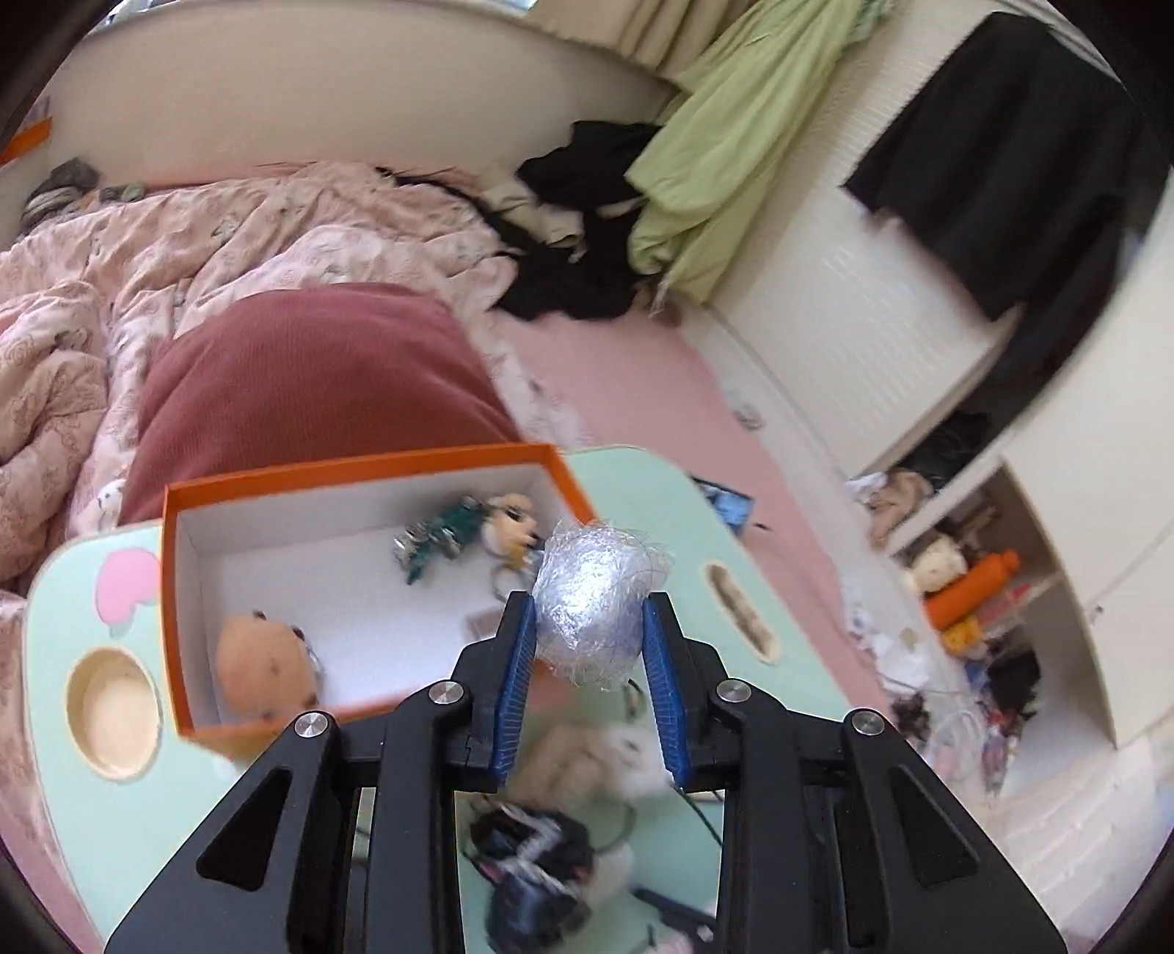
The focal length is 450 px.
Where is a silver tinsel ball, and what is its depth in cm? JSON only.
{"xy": [596, 606], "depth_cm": 11.8}
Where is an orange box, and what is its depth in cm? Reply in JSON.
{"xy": [367, 470], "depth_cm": 23.1}
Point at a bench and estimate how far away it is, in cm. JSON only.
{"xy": [646, 485], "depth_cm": 41.8}
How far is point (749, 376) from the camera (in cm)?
93.0
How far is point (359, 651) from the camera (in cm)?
22.0
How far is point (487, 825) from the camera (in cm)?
18.3
